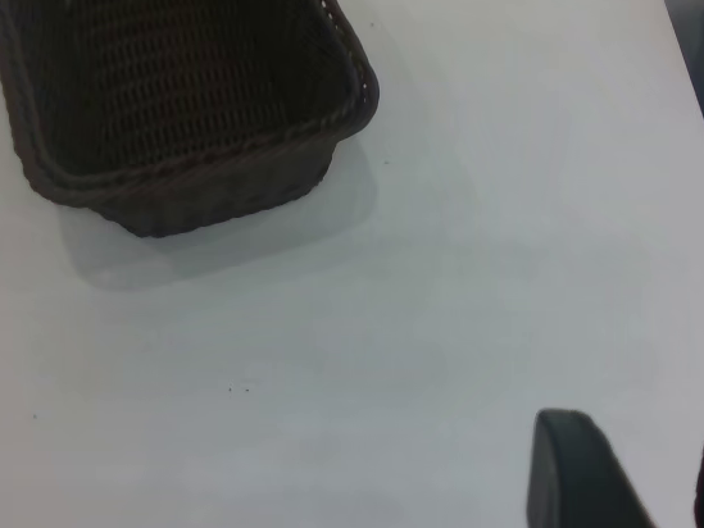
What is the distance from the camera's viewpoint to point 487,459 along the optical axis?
442 mm

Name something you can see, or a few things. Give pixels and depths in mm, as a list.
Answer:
- basket (200, 190): 437 mm

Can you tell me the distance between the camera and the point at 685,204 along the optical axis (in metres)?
0.552

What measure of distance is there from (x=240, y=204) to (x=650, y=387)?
0.897 feet

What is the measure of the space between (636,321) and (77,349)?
344 millimetres

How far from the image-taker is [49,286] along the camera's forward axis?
481 millimetres

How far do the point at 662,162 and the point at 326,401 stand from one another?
306 mm

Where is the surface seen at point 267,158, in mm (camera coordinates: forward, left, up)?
(417, 45, 57)

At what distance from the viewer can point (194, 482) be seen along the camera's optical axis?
0.423 m

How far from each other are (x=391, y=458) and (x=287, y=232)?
6.47 inches

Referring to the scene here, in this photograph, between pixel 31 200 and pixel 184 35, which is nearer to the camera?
pixel 31 200

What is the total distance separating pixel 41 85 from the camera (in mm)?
450

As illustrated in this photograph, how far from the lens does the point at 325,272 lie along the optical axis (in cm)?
50.1

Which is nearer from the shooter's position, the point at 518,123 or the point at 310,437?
the point at 310,437

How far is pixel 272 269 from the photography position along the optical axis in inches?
19.65

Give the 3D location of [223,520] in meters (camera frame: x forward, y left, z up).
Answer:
(0.414, 0.068, -0.137)

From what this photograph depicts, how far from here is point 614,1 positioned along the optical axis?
2.170 ft
